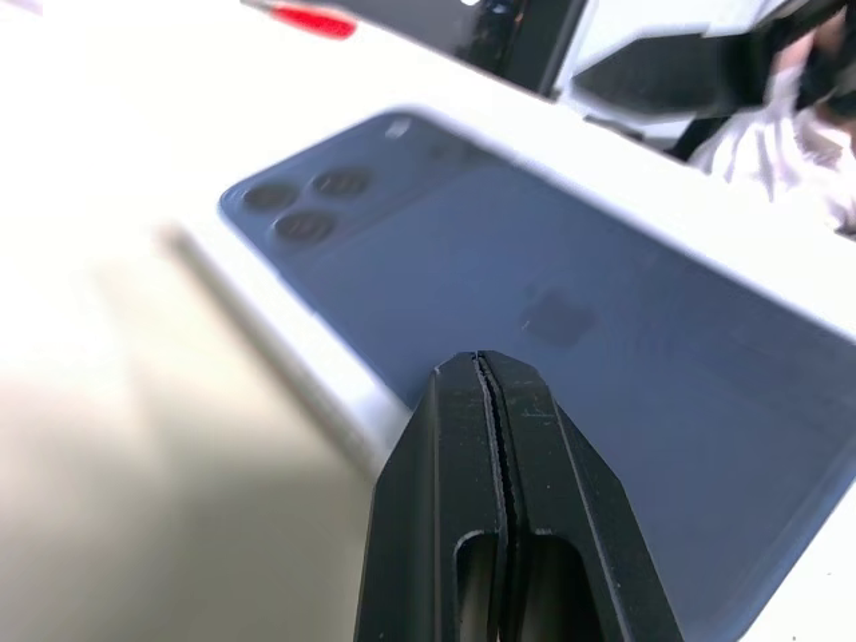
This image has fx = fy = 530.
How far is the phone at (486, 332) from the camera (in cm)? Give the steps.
Actual size ≈ 17.2 cm
Edge pixels: (229, 189), (822, 520)
Apparent size = √((822 - 229)² + (520 - 189)²) = 679 px
Distance = focal length × actual size / apparent size = 530 × 17.2 / 679 = 13.4 cm
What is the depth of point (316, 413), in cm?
12.0
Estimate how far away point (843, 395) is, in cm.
10.6
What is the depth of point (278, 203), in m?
0.16
